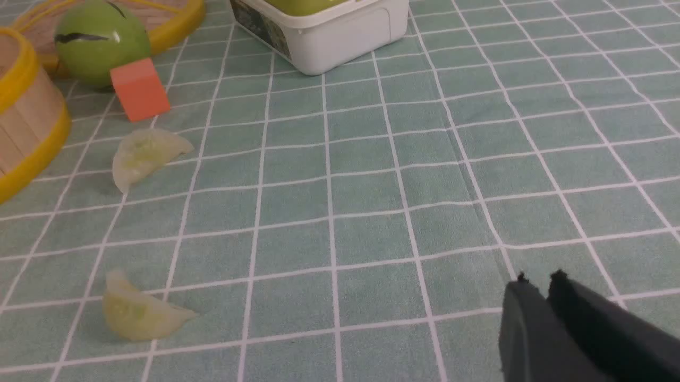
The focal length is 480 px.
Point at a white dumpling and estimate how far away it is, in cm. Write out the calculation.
Location: (150, 147)
Edge pixels: (112, 172), (174, 133)
Apparent size = √((174 − 112)² + (172 − 133)²) = 73 px
Actual size ≈ 5.3 cm
Distance from the camera = focal length × actual size ÷ apparent size = 480 × 5.3 ÷ 73 = 34.8 cm
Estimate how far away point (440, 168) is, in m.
0.33
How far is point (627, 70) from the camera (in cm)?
39.1
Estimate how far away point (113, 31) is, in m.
0.40
